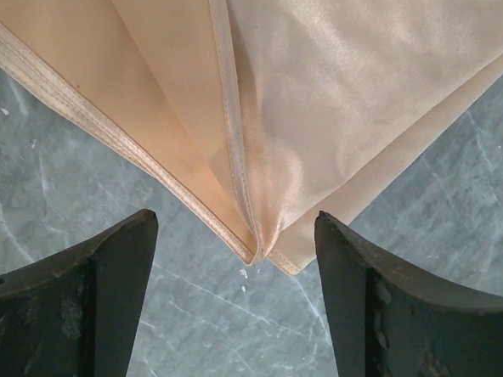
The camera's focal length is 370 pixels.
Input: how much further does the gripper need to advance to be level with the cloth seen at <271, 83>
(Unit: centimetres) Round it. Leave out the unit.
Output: 7
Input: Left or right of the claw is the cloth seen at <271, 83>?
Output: right
